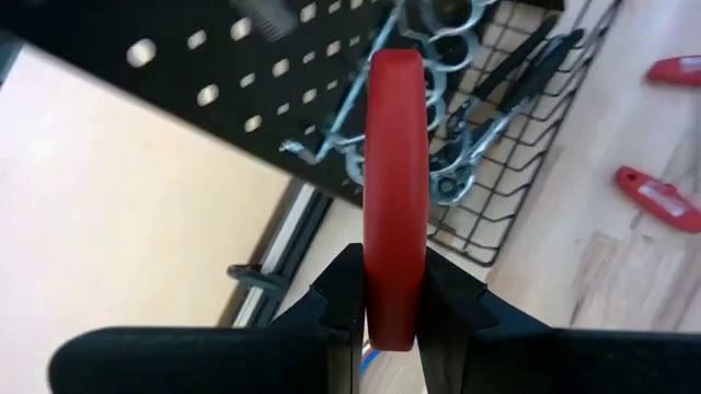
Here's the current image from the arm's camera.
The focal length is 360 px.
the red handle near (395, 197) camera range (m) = 0.081
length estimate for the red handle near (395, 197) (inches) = 2.9
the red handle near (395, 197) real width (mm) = 16
